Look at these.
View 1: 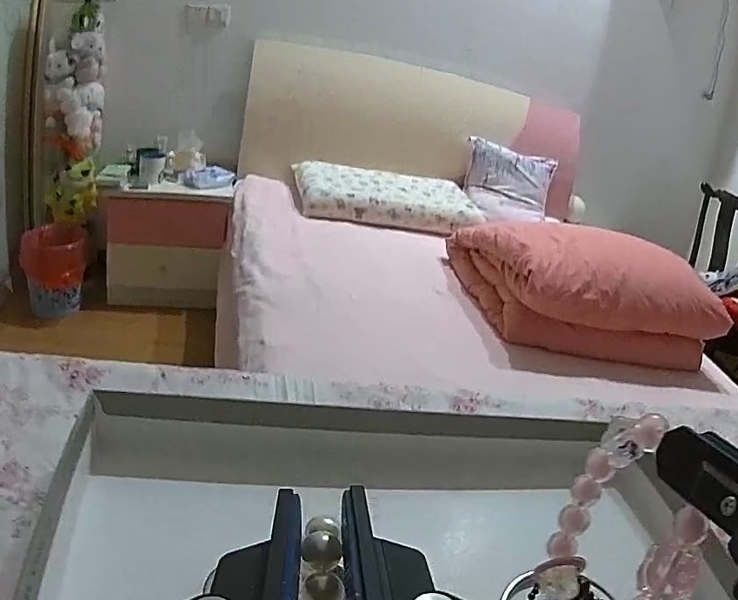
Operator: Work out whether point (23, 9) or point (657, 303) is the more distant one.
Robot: point (23, 9)
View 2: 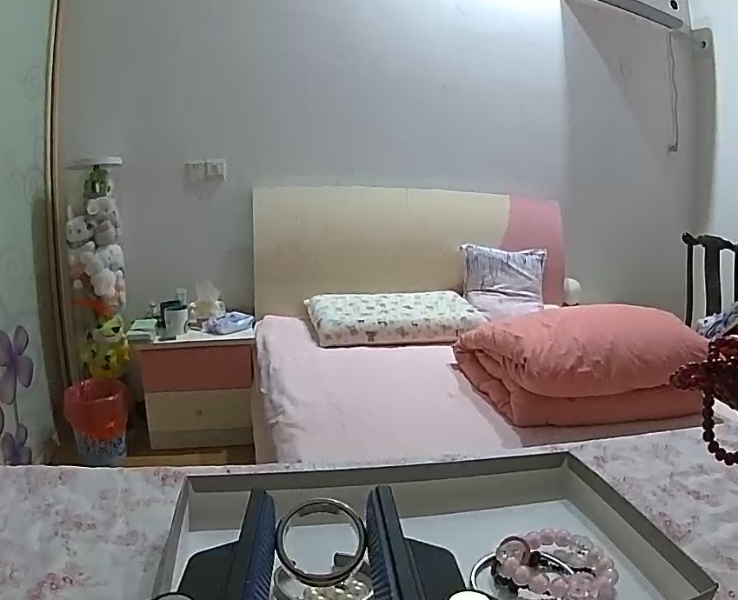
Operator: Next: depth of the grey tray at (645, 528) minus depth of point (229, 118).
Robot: -184.8 centimeters
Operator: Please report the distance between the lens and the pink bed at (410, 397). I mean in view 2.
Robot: 148.3 centimeters
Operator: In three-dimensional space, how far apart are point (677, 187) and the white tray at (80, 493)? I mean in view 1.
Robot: 314.9 centimeters
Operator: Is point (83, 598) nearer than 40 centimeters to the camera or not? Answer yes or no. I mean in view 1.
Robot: yes
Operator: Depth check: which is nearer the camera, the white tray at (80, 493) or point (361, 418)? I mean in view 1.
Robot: the white tray at (80, 493)
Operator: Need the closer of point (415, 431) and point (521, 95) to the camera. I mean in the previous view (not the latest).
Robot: point (415, 431)
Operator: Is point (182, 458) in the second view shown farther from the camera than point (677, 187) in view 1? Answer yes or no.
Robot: no
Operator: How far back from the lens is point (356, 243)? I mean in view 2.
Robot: 231.6 centimeters
